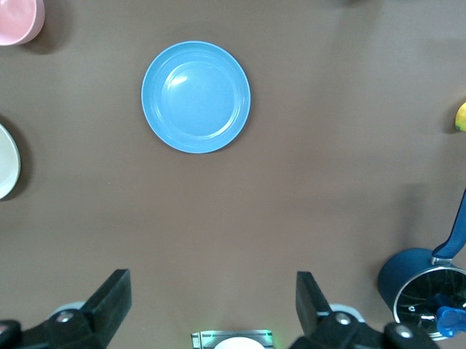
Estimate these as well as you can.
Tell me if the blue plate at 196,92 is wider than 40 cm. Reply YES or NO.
NO.

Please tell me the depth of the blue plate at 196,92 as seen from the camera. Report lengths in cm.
Approximately 52.3 cm.

